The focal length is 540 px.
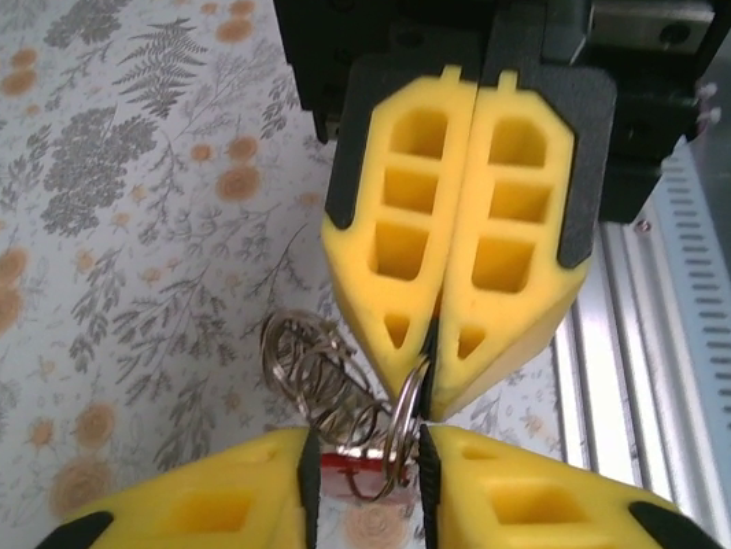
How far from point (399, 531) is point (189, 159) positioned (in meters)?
0.355

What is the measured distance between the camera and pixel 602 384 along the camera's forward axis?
14.16 inches

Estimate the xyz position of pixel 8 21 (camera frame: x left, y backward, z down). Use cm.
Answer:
(42.7, -61.7, -30.3)

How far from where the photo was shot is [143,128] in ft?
1.675

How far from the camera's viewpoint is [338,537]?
32.7 centimetres

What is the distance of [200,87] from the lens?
533 mm

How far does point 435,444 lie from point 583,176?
5.6 cm

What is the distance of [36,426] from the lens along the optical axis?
1.229 feet

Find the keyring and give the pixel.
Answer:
(406, 423)

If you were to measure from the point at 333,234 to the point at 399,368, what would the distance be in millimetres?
29

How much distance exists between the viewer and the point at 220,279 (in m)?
0.421

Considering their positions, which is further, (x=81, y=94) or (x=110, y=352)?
(x=81, y=94)

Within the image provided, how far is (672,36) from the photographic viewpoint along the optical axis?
120mm

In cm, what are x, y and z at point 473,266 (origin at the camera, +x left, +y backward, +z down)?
(-2.1, -10.5, -0.2)

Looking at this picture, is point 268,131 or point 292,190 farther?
point 268,131

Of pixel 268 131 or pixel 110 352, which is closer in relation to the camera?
pixel 110 352

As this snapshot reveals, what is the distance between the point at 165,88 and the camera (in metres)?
0.536

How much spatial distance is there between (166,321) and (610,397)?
0.321 m
